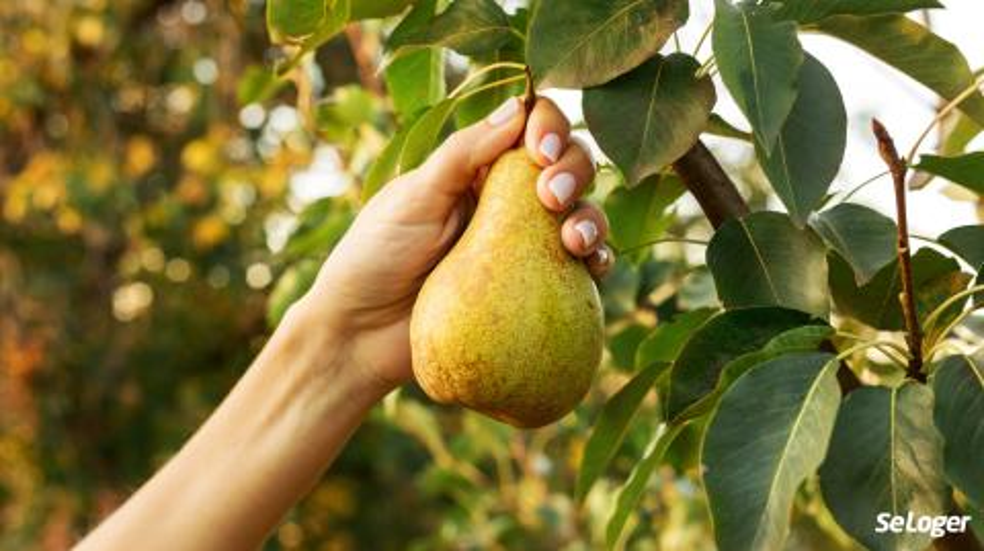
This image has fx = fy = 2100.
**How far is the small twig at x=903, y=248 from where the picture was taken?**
~82.8 centimetres

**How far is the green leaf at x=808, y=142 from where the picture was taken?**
~83.1 centimetres

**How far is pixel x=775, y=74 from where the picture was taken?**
~80.8 centimetres

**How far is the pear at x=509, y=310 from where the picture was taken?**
~86.7 centimetres

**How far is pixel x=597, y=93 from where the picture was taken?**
~86.5 centimetres

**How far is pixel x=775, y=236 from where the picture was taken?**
~89.2 centimetres

